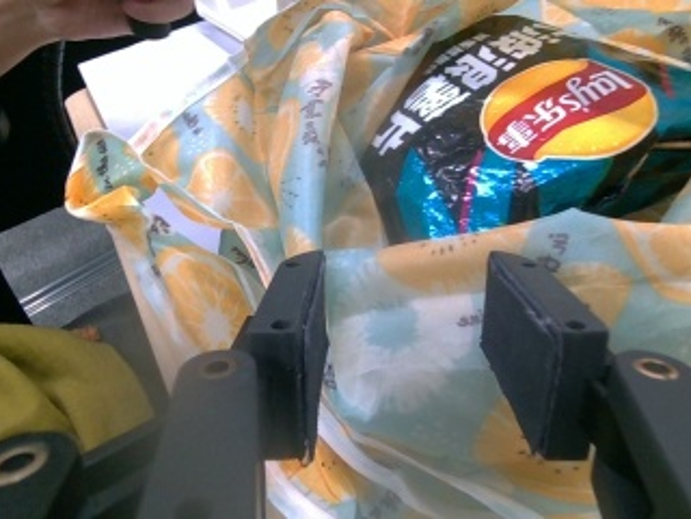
Operator: Can you tell me which is farther away, pixel x=465, y=357 or pixel x=63, y=247? Reply in plain English.
Robot: Of pixel x=465, y=357 and pixel x=63, y=247, the camera is farther from pixel x=63, y=247.
Operator: distance pixel x=502, y=94 and pixel x=63, y=247
Reply in plain English.
Robot: Measured point to point, pixel x=502, y=94 and pixel x=63, y=247 are 165.6 centimeters apart.
Operator: Along the viewing direction, how far away is pixel x=400, y=85? Reply in plain English.
Robot: The z-distance from the camera to pixel x=400, y=85 is 20.3 centimeters.
Operator: depth of pixel x=502, y=94
Reply in plain English.
Robot: Looking through the camera, pixel x=502, y=94 is about 17.5 centimeters away.
